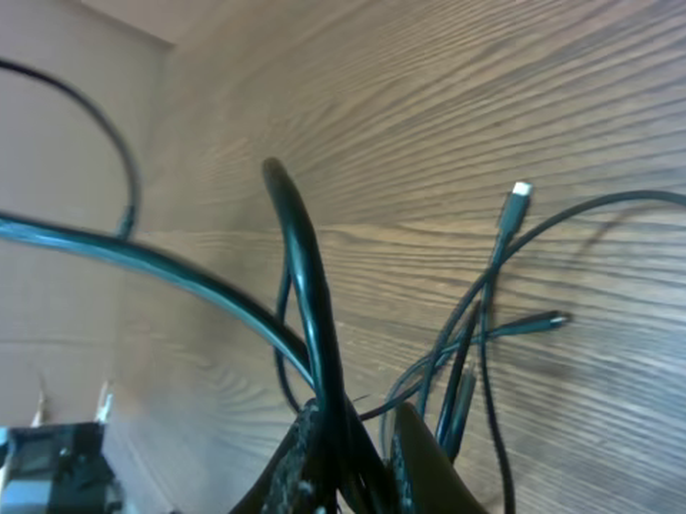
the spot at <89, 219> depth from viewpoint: 92 centimetres.
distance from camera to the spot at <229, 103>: 65 centimetres.
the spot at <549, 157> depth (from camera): 26 centimetres.
